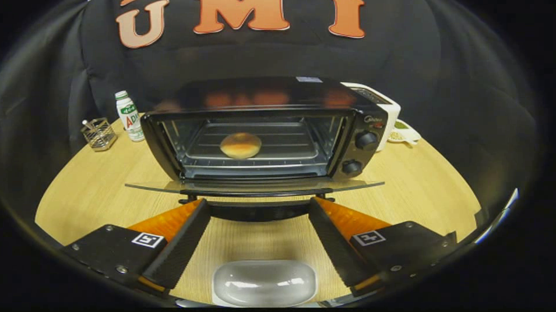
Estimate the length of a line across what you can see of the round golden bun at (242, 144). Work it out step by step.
Real span ≈ 7.6 cm
Endpoints: (220, 147), (261, 143)
Apparent span = √((261 − 220)² + (147 − 143)²) = 41 px
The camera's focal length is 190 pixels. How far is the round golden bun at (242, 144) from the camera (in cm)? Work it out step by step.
Distance = focal length × real span ÷ apparent span = 190 × 7.6 ÷ 41 = 35.2 cm
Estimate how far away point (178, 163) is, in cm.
33.5
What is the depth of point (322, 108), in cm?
25.8
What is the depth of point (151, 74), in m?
0.872
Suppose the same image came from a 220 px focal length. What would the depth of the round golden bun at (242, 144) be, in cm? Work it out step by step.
Distance = focal length × real span ÷ apparent span = 220 × 7.6 ÷ 41 = 40.8 cm
